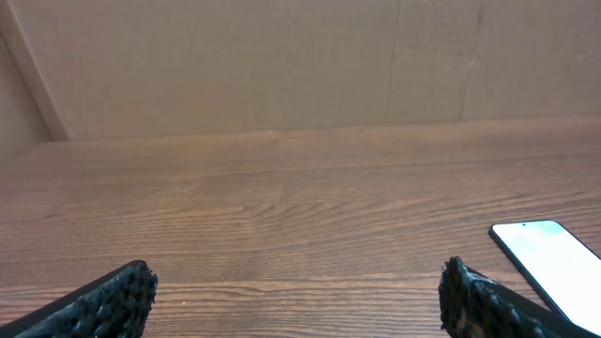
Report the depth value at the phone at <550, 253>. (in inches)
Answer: 11.6 inches
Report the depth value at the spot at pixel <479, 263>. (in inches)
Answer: 11.9 inches
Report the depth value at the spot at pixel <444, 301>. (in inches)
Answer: 3.9 inches
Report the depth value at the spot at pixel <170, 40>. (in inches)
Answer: 21.6 inches
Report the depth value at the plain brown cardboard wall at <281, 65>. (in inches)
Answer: 22.4 inches
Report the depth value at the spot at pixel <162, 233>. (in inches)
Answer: 14.6 inches
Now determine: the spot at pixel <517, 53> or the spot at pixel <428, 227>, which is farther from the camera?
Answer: the spot at pixel <517, 53>
